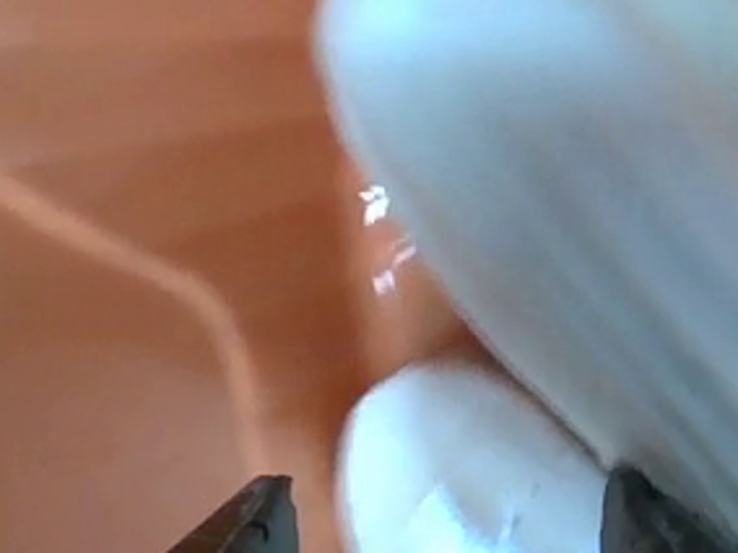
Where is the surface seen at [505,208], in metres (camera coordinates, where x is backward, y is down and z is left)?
(-0.141, -0.009, -0.017)

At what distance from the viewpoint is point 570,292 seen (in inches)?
5.50

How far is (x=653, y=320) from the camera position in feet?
0.440

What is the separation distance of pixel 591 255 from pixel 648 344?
13 mm

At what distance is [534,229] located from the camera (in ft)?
0.458

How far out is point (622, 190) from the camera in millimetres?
133

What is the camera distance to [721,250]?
12.9 centimetres

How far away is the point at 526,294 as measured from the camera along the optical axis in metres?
0.144

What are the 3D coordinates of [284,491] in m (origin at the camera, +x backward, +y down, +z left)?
(-0.135, 0.026, 0.010)

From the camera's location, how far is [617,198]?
0.437ft

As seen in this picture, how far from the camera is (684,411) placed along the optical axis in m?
0.134

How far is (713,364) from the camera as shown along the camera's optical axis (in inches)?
5.16

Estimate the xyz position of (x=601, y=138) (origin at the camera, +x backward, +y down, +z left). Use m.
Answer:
(-0.133, -0.016, -0.027)
